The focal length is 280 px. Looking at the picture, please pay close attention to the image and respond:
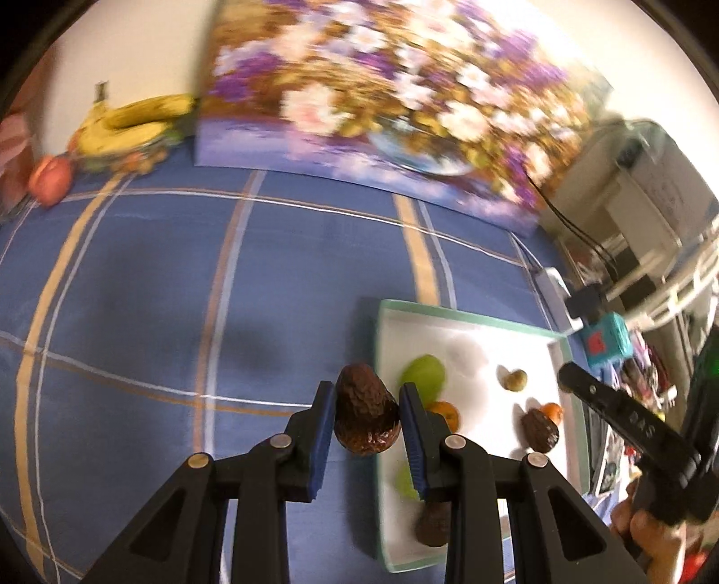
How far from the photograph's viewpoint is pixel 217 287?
0.741ft

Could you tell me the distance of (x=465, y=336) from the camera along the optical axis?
0.959ft

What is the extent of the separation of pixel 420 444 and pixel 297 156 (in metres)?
0.364

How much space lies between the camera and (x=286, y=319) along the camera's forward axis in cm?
23.5

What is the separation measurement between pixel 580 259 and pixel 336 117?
2.053ft

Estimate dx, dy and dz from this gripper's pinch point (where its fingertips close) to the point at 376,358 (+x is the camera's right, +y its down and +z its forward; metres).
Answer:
(0.011, 0.001, 0.097)

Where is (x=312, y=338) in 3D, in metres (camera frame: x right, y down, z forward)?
(-0.045, 0.020, 0.236)

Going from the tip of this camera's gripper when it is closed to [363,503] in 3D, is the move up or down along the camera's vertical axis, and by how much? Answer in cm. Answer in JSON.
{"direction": "down", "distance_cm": 11.4}

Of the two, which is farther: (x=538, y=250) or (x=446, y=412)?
(x=538, y=250)

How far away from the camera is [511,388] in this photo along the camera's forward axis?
0.886 feet

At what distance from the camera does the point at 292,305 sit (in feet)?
0.800

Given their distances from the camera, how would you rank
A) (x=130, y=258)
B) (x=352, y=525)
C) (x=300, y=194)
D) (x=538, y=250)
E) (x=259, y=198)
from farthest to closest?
(x=538, y=250) > (x=300, y=194) > (x=259, y=198) > (x=130, y=258) > (x=352, y=525)

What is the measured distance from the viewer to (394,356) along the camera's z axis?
0.252m

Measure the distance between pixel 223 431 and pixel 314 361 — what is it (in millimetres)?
96

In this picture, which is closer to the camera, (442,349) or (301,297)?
(301,297)

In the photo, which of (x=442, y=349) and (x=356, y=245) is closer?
(x=442, y=349)

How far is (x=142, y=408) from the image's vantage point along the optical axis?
0.158 metres

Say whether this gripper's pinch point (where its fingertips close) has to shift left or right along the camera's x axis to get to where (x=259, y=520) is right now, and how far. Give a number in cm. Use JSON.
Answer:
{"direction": "left", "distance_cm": 2.2}

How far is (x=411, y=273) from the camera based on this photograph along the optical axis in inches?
11.98

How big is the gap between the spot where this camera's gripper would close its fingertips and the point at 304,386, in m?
0.100

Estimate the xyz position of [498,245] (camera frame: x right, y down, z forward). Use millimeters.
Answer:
(227, -119, 415)

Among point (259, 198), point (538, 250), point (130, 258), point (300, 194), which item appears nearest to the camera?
point (130, 258)

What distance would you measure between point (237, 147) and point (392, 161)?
0.700 ft

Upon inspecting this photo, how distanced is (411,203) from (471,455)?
381 mm

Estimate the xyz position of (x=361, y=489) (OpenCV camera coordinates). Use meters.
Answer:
(-0.001, 0.138, 0.189)

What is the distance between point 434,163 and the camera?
13.64 inches

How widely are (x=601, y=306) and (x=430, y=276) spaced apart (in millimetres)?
287
